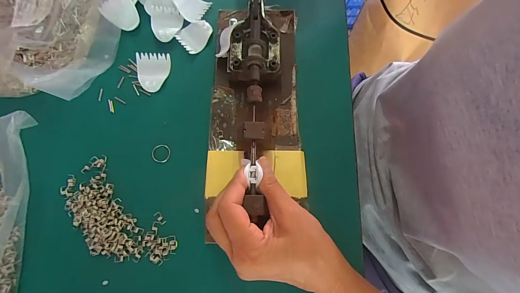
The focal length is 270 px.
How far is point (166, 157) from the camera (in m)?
0.306
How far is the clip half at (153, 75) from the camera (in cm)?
32.5
